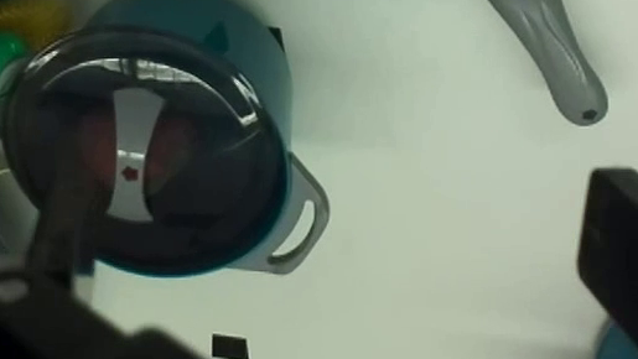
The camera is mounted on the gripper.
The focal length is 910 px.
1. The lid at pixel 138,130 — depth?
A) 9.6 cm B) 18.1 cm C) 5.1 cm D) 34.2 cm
D
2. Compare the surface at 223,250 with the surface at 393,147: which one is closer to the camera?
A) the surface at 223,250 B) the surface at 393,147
A
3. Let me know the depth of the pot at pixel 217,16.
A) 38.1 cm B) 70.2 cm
A
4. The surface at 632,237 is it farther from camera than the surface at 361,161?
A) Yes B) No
B
